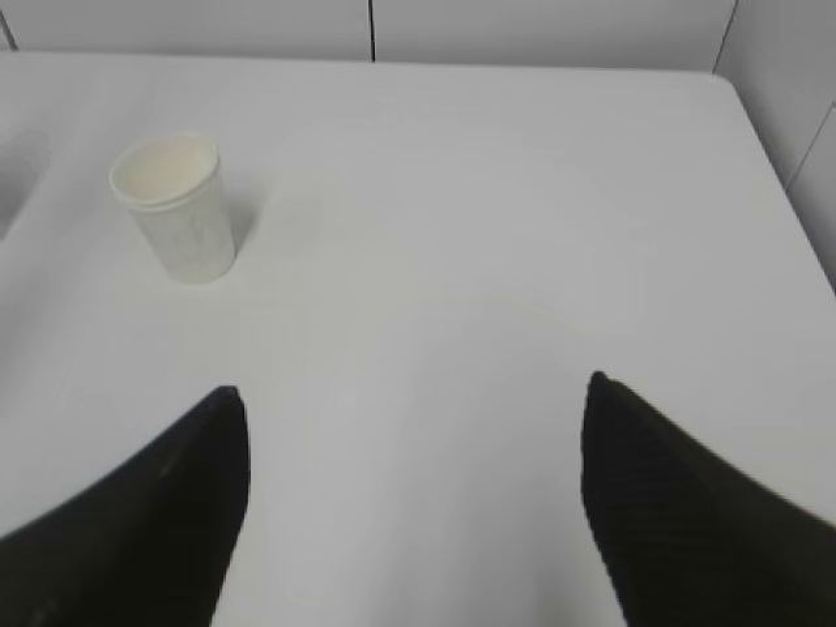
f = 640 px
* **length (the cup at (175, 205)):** 10.8 cm.
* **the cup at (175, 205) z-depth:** 42.5 cm.
